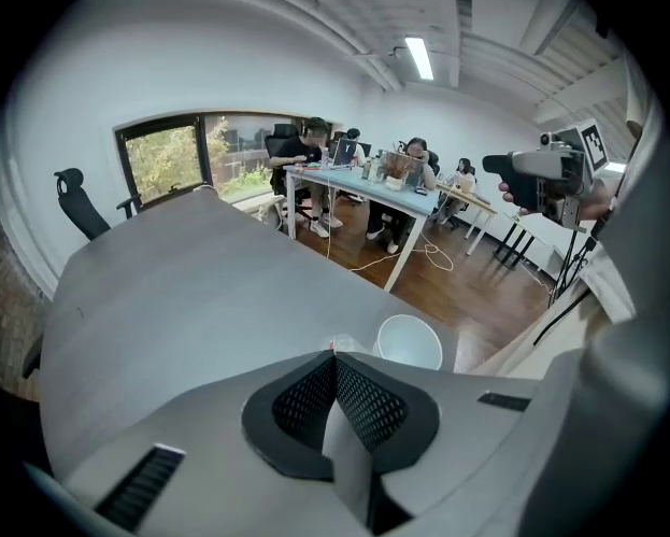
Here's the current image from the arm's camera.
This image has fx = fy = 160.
> Tell me which of the spot at pixel [270, 354] and the spot at pixel [358, 172] is more distant from the lens.
spot at pixel [358, 172]
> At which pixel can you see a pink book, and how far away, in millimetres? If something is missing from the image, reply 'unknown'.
unknown
> From this vantage point, how far off is the spot at pixel [273, 269] (millimetres)? Digits only.
326
> Judging from the image, how far is the spot at pixel [438, 140] from the cup at [409, 342] (millimetres)? Digits only. If something is missing from the image, reply 'unknown'.
4039
